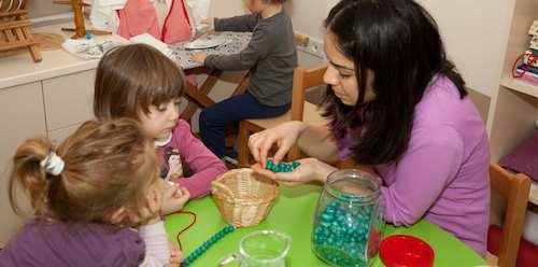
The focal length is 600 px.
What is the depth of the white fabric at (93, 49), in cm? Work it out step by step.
Edges: (62, 44), (118, 44)
Real size: about 19.6 cm
Size in the image = 118 - 62 = 56 px
Depth = focal length * real size / size in the image = 600 * 19.6 / 56 = 210.0 cm
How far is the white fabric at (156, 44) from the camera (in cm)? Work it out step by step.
Edges: (129, 38), (175, 58)
Real size: about 18.8 cm
Size in the image = sqrt((175 - 129)^2 + (58 - 38)^2) = 50 px
Depth = focal length * real size / size in the image = 600 * 18.8 / 50 = 225.6 cm
